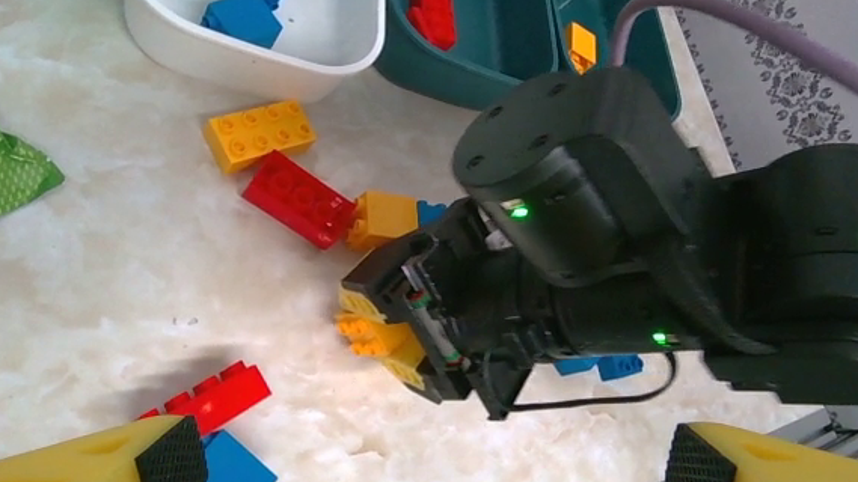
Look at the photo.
0.05 metres: is the yellow brick at (242,136) wider than that? Answer yes or no. no
Tell me if the red lego at (285,190) would slide into a 0.02 metres opening without touching the sides. Answer yes or no. no
depth of the green packet 0.300 metres
Distance between the blue lego at (242,17) and the yellow brick at (242,136) please 0.079 metres
Roughly how far is the red lego at (285,190) from the green packet at (5,173) in the actual scene? 0.145 metres
